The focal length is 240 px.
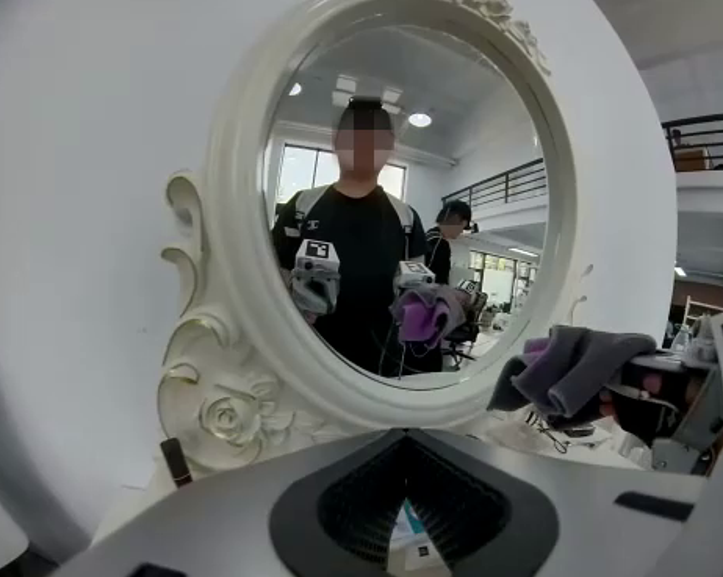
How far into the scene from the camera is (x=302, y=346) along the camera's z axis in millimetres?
224

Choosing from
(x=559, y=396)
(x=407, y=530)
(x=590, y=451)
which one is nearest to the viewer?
(x=559, y=396)

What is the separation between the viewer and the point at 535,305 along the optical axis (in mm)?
331

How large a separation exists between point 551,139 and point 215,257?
533 millimetres

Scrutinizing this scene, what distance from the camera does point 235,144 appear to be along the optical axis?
0.19 m

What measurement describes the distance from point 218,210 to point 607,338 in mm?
339

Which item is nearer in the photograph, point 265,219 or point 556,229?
point 265,219

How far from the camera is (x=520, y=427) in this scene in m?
0.31

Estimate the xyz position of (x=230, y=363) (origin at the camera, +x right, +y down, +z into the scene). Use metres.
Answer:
(-0.132, 0.071, 0.219)

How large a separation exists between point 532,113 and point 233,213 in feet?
1.65

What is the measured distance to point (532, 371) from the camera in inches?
5.48

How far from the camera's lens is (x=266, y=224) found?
23.0 centimetres

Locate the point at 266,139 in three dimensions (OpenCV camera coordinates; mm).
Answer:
(-100, -152, 224)

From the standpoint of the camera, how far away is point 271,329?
0.21 metres

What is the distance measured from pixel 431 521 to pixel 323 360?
0.18 metres

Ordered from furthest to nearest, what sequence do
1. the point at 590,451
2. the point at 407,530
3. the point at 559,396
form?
1. the point at 590,451
2. the point at 407,530
3. the point at 559,396

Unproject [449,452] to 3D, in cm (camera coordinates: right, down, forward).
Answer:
(3.1, 6.1, 7.1)

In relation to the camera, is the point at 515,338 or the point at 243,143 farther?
the point at 515,338

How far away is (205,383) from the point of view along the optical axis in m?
0.21

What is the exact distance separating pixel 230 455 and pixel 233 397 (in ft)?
0.25

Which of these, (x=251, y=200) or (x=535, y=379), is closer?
(x=535, y=379)

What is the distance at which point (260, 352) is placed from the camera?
0.22 metres

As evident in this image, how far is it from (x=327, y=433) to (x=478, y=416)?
21.5 centimetres
